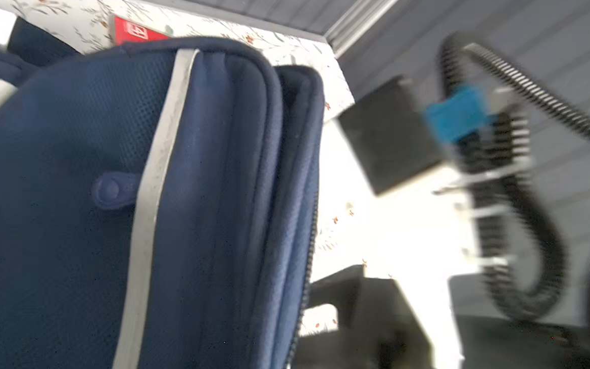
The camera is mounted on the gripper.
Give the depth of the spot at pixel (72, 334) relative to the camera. It's roughly 11.9cm from the lens.
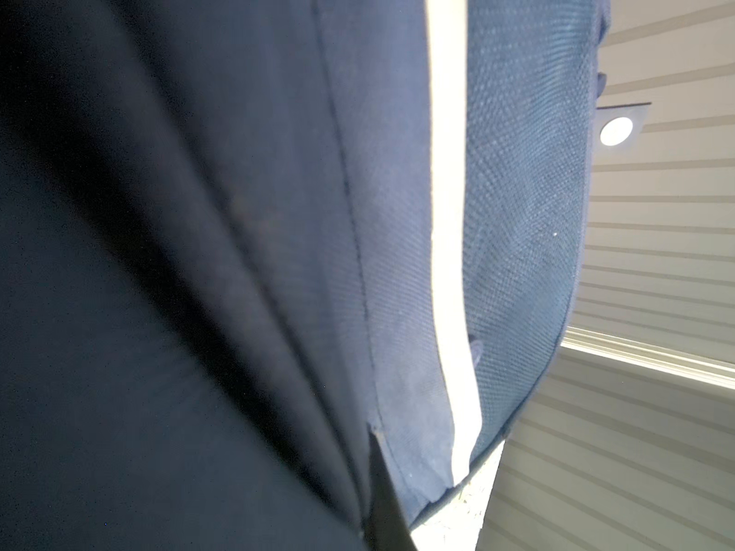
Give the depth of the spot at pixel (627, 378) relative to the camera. It's roughly 74.0cm from the lens.
